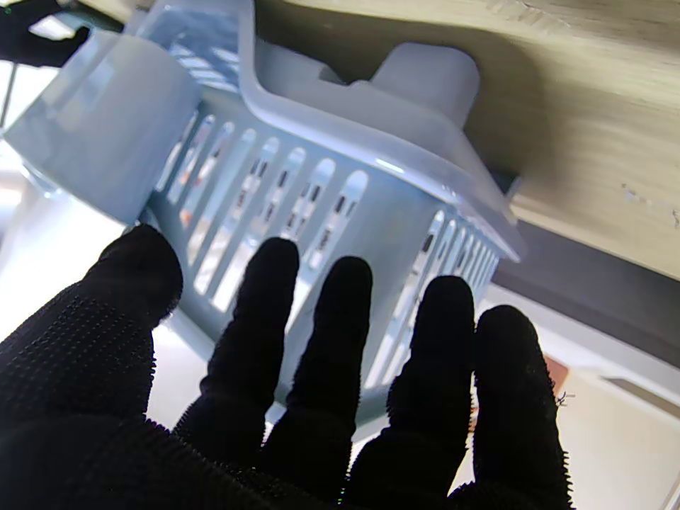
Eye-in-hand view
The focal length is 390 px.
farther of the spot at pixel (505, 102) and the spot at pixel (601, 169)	The spot at pixel (601, 169)
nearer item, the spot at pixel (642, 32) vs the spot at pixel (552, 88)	The spot at pixel (642, 32)
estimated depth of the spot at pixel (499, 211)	25 centimeters
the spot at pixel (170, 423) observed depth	79 centimeters
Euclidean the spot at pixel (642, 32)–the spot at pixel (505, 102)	9 centimeters
